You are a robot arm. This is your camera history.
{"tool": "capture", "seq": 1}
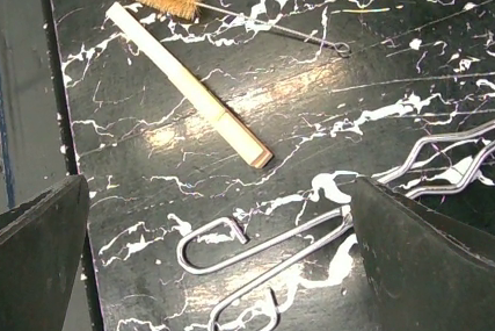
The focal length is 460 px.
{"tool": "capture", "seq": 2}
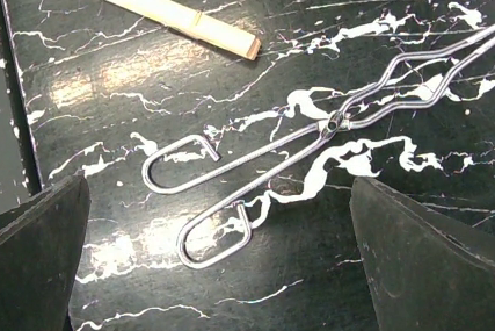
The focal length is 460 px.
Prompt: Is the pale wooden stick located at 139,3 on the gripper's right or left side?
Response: left

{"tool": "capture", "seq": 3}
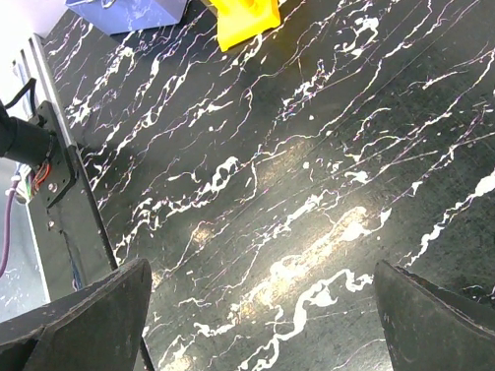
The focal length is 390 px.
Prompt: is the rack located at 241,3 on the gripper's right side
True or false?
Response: False

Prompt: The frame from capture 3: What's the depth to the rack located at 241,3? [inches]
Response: 16.2

